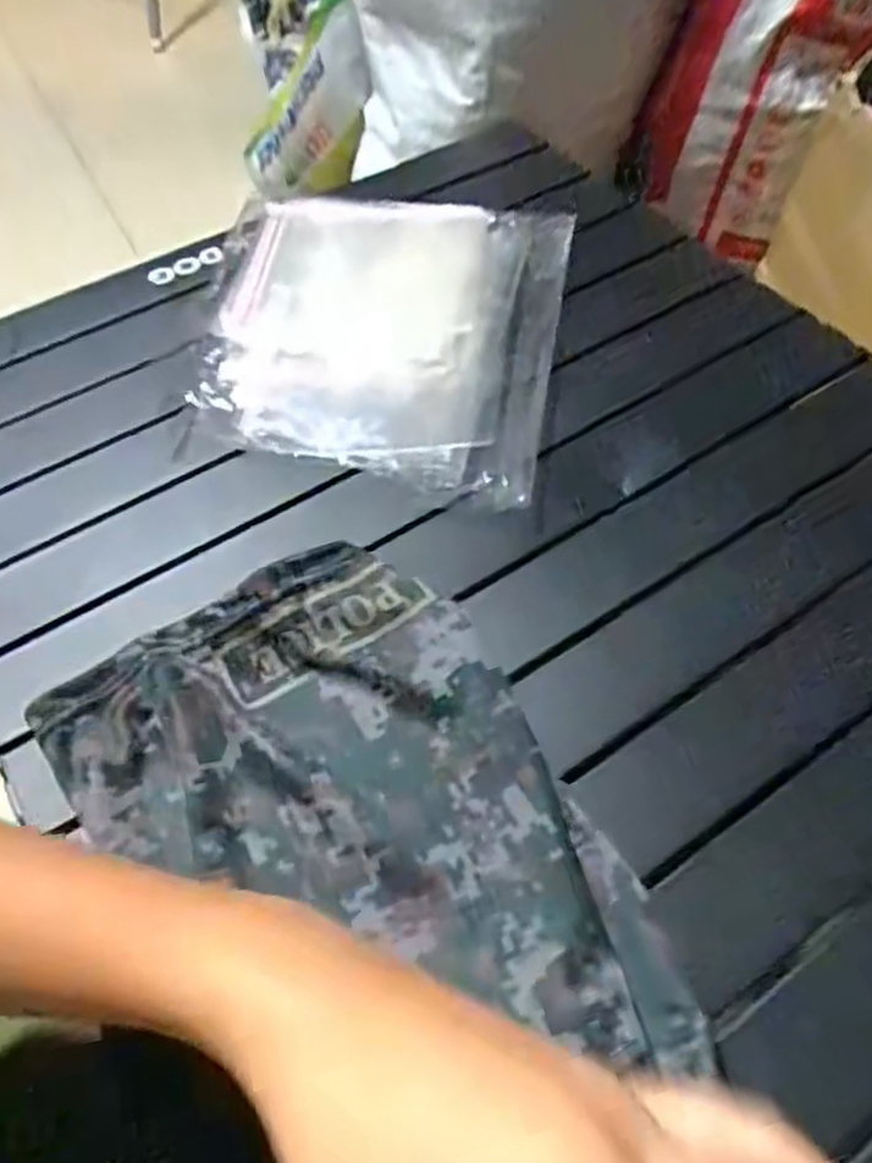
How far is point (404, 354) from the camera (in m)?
0.575
